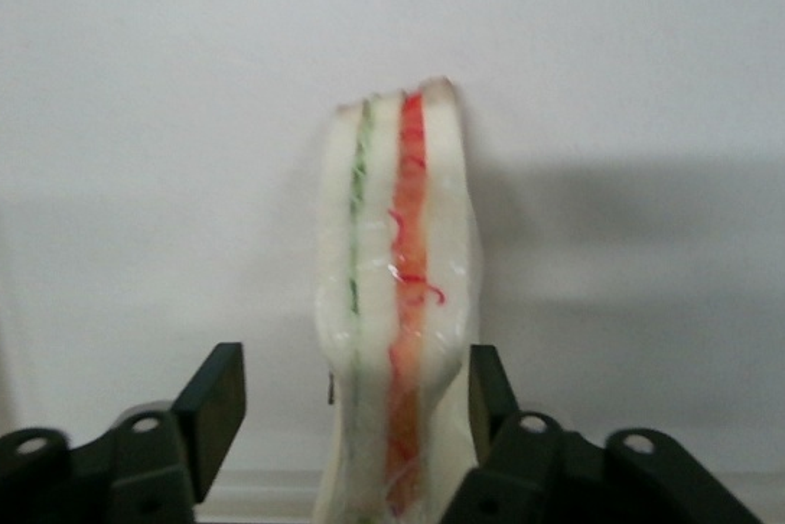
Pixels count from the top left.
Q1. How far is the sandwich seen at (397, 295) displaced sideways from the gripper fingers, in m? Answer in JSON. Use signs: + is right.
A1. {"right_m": 0.011}

